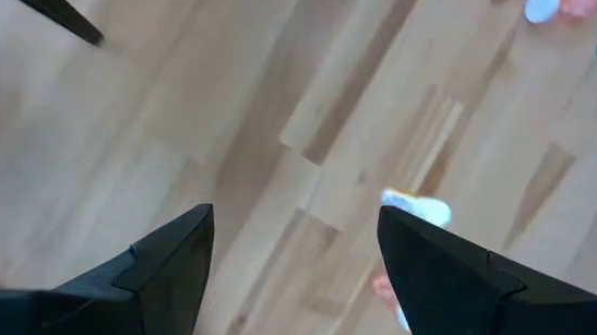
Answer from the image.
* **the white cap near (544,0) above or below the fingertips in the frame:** above
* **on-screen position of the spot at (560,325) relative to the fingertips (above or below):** below
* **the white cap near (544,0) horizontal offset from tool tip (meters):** 0.226 right
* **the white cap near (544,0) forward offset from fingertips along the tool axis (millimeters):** 237
